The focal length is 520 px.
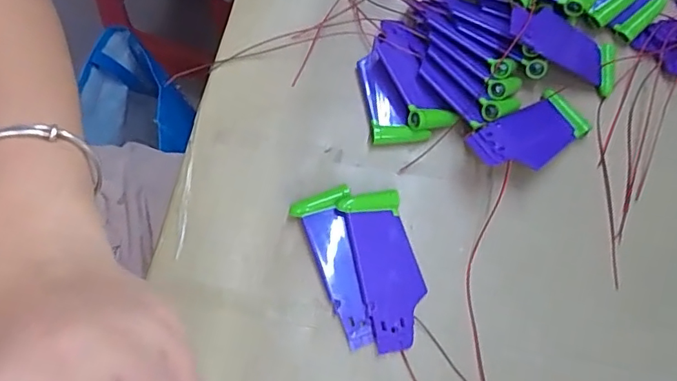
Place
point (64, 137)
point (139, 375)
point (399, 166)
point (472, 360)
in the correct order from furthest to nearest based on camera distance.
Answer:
point (399, 166) > point (472, 360) > point (64, 137) > point (139, 375)

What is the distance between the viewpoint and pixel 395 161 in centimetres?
33.2

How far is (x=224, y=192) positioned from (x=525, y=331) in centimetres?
19.4

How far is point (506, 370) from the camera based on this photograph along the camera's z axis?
28.9 cm

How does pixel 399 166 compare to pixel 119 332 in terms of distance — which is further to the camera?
pixel 399 166

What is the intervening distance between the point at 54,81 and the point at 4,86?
0.080ft

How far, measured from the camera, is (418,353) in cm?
29.0

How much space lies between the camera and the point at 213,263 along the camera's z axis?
0.302 meters

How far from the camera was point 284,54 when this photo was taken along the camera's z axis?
0.352 meters

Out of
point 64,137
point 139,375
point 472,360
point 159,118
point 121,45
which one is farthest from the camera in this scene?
point 121,45

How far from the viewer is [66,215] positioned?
0.217m

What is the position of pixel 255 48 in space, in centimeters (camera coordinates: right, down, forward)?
(-5.8, -9.9, 35.4)

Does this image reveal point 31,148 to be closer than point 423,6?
Yes

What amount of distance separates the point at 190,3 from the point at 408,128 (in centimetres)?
125.6

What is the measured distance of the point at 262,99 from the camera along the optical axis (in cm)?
34.4

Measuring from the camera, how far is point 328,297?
0.297m

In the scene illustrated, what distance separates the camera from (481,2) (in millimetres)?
361

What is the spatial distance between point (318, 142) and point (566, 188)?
158 mm

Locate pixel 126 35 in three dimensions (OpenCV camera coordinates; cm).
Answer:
(-35.3, -25.8, 83.5)

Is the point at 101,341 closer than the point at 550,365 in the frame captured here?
Yes

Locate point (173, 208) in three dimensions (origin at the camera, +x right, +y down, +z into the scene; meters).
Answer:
(-0.101, 0.011, 0.313)

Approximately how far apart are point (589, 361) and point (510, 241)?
0.076 meters

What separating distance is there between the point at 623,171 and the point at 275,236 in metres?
0.223
